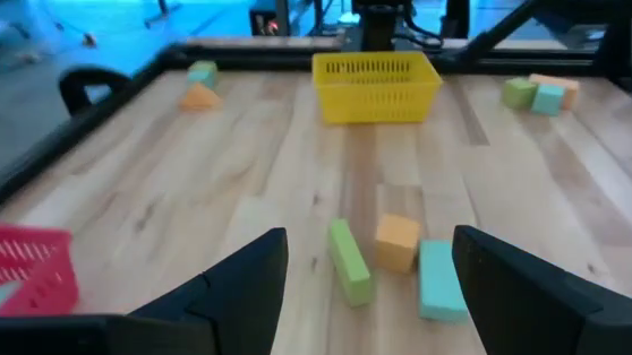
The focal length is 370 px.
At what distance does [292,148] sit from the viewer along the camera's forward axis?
0.425 metres

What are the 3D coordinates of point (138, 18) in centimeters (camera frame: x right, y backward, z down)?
(-184.7, -392.2, -166.5)

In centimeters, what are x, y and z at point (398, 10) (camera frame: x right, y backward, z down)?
(12.4, -54.6, -25.2)

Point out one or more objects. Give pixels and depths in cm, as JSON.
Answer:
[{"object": "orange cube", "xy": [396, 242], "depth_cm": 26.3}, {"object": "blue bar", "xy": [440, 278], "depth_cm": 25.2}, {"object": "green bar", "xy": [349, 262], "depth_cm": 25.3}]

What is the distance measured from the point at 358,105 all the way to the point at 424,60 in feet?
0.404

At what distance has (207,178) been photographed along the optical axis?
1.270ft

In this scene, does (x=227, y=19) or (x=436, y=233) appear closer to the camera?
(x=436, y=233)

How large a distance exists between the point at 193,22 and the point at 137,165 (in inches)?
152.63

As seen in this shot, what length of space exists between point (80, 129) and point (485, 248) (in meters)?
0.501

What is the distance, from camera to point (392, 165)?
1.278 ft

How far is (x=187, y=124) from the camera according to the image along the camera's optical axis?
19.02 inches

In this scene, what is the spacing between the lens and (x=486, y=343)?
0.279 ft

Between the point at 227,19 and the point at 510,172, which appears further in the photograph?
the point at 227,19

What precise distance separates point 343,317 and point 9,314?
0.632 ft

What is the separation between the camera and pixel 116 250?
1.022 feet

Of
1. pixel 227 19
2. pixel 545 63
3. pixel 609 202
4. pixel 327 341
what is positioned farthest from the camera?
pixel 227 19

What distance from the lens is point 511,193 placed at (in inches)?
13.56

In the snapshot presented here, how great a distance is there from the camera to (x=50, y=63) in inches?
122.85
